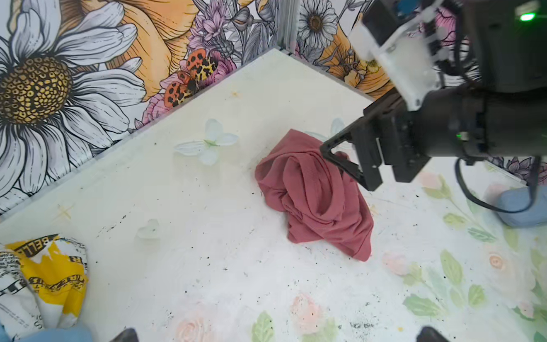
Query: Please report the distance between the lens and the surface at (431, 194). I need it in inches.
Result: 19.7 inches
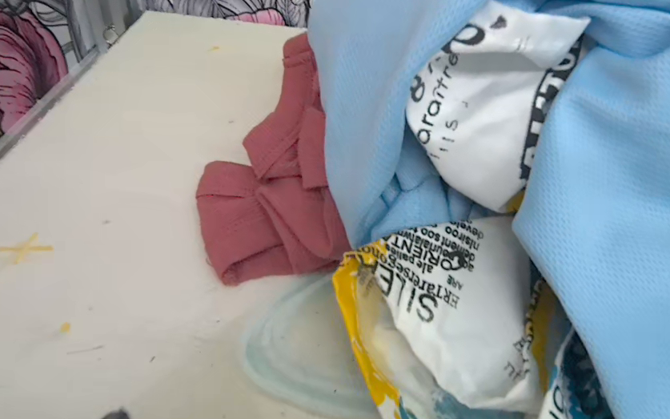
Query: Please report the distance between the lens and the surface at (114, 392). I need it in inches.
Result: 9.3 inches
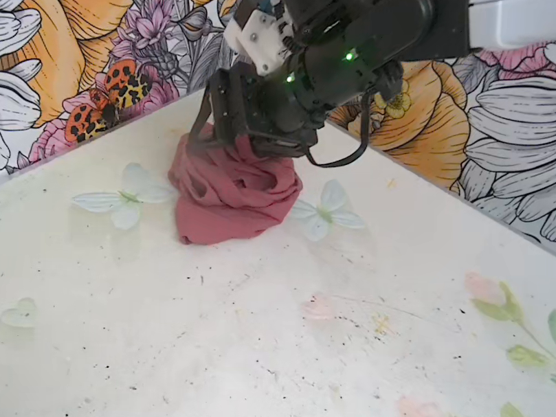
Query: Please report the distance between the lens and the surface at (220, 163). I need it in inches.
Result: 20.1 inches
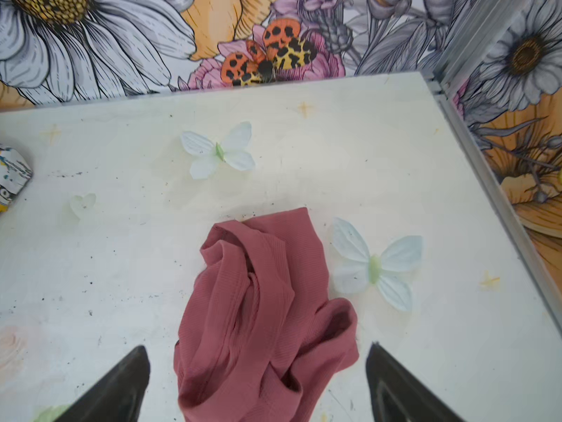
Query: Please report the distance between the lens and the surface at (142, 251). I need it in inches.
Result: 10.2 inches
